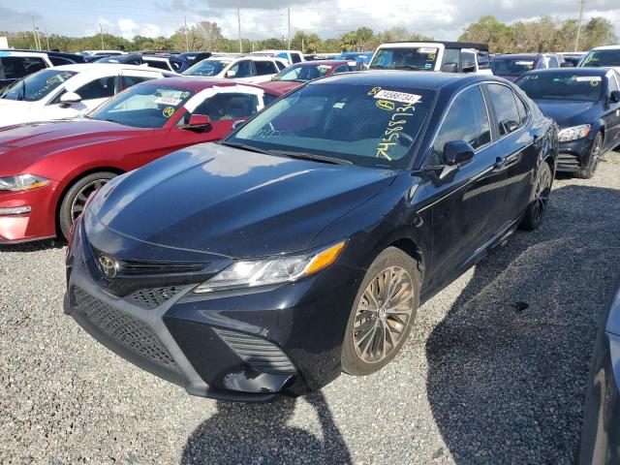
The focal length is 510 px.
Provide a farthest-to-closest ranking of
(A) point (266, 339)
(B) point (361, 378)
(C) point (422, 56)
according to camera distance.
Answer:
(C) point (422, 56)
(B) point (361, 378)
(A) point (266, 339)

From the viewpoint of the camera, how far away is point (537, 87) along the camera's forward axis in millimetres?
8477

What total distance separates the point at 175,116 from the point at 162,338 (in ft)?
11.8

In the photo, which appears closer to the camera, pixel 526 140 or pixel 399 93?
pixel 399 93

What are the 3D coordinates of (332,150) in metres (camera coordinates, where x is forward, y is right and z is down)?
(3.30, 0.15, -0.53)

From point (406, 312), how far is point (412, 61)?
390 inches

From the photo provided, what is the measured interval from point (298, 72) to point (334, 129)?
10.2 m

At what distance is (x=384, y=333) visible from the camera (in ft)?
9.41

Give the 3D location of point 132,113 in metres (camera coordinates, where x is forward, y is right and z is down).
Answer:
(5.57, -1.93, -1.29)

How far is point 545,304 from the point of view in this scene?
146 inches

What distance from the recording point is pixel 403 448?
94.5 inches

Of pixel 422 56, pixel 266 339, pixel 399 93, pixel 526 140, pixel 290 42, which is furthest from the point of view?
pixel 290 42

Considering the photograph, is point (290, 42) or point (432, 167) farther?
point (290, 42)

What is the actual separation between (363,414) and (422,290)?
0.90 meters

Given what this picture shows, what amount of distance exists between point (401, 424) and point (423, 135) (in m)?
1.70

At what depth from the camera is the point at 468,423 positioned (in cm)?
253

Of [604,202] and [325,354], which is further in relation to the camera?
[604,202]

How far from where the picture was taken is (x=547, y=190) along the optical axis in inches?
209

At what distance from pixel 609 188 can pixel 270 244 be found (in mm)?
6223

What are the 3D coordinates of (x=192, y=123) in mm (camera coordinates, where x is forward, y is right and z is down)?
(5074, -1162, -1076)

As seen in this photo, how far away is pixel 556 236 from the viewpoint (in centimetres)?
504

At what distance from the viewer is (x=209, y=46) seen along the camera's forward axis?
6034 centimetres

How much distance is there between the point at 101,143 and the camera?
4699 millimetres
